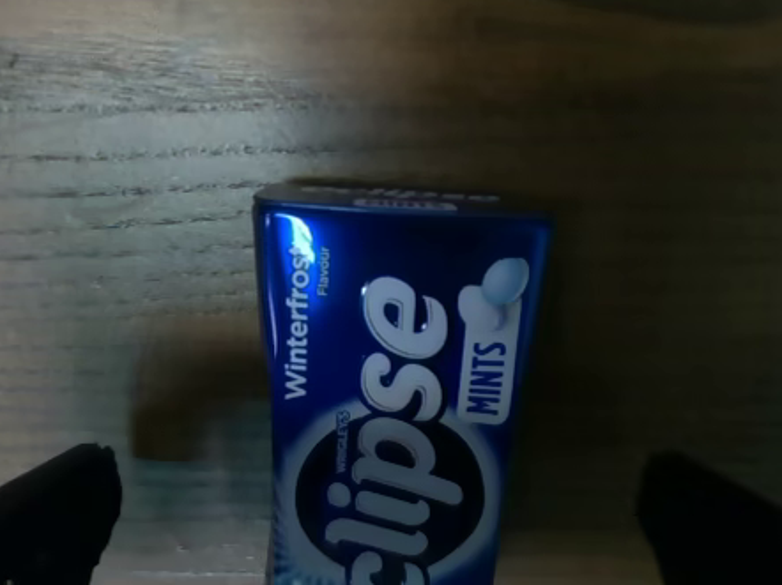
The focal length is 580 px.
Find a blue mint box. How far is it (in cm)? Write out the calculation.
Position in the image: (400, 269)
Edge pixels: (271, 384), (519, 384)
Apparent size = 519 − 271 = 248 px
True size ≈ 3.3 cm
Depth = focal length × true size / apparent size = 580 × 3.3 / 248 = 7.7 cm
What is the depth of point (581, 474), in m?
0.106
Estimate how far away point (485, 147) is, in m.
0.091
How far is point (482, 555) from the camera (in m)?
0.084
